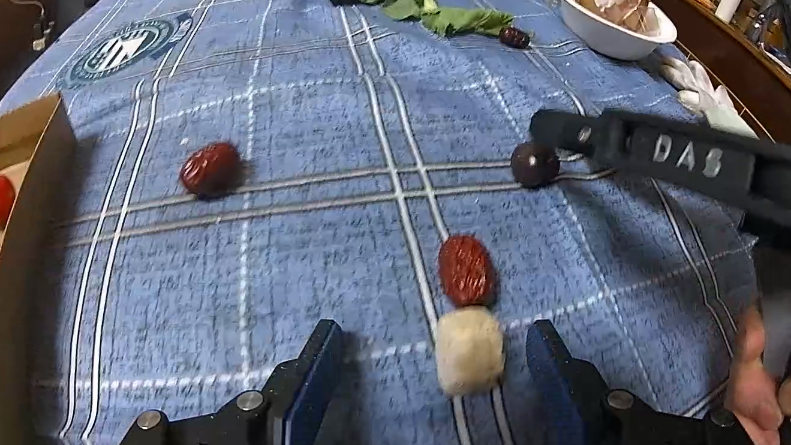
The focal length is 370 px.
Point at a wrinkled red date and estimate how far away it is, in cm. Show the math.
Position in the image: (466, 271)
Edge pixels: (438, 271), (493, 269)
Size in the image = √((493 − 438)² + (271 − 269)²) = 55 px
True size ≈ 2.1 cm
Distance from the camera = focal length × true size ÷ size in the image = 370 × 2.1 ÷ 55 = 14.1 cm
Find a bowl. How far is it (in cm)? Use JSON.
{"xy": [602, 35], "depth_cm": 30.4}
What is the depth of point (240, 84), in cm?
19.1
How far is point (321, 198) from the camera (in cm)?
16.1
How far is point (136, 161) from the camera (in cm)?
15.3
